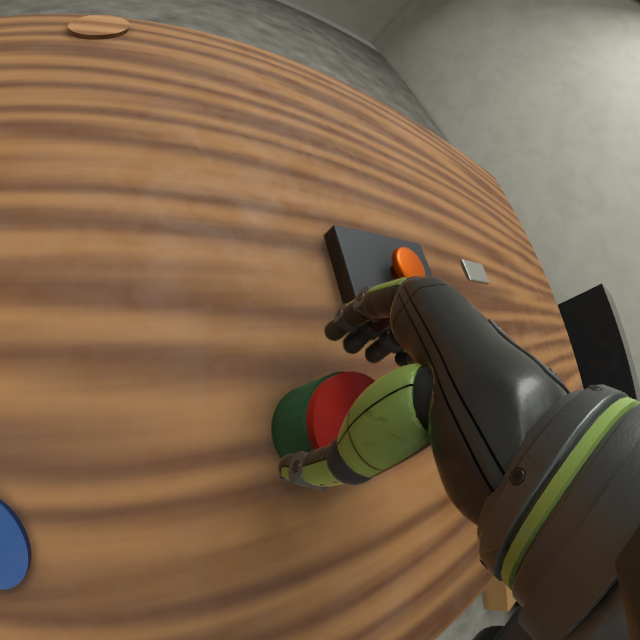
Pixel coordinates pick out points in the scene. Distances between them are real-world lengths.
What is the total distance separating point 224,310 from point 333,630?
0.876 feet

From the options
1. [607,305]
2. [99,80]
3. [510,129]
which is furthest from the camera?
[510,129]

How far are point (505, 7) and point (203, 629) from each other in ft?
20.684

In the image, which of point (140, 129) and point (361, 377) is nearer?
point (361, 377)

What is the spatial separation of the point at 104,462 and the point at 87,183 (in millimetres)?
209

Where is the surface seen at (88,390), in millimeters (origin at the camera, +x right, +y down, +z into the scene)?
(-139, 42, 155)

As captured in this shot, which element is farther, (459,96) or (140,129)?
(459,96)

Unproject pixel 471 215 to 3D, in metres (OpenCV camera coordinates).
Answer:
(0.325, -0.224, 0.613)

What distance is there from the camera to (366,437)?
101 mm

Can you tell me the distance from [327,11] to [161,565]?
7.295 m

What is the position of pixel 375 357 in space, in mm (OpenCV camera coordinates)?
(38, 26, 219)

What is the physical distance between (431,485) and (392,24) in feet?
24.968

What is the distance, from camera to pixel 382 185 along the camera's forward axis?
1.420ft

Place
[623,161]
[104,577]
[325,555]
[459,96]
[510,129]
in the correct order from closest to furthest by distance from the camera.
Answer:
1. [104,577]
2. [325,555]
3. [623,161]
4. [510,129]
5. [459,96]

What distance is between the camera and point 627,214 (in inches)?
85.67

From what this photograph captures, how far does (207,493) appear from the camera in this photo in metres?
0.172

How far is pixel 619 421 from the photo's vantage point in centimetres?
4.4

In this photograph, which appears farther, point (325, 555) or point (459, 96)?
point (459, 96)

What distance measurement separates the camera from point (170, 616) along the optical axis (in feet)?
0.399

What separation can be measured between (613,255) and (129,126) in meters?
3.995

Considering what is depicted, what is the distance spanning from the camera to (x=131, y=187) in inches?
8.56

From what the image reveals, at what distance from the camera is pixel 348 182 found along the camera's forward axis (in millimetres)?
385

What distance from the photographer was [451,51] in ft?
11.914
